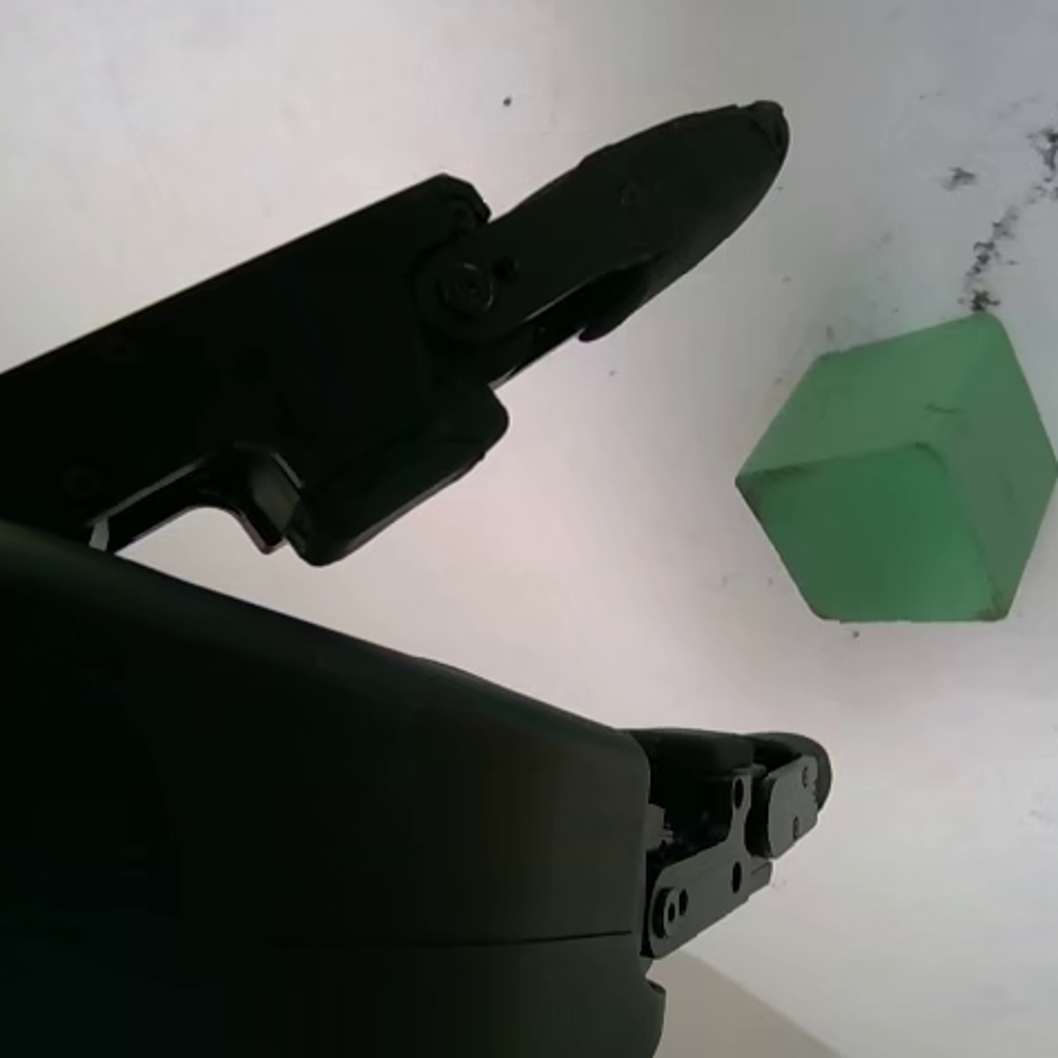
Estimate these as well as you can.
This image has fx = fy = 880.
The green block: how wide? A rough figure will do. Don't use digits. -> Three inches.
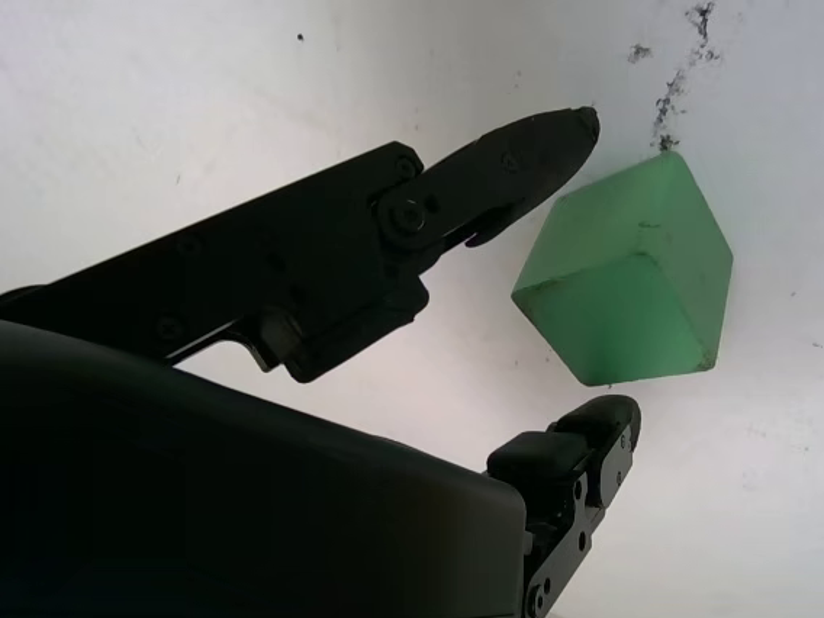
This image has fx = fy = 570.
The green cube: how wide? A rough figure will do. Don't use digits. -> Three inches.
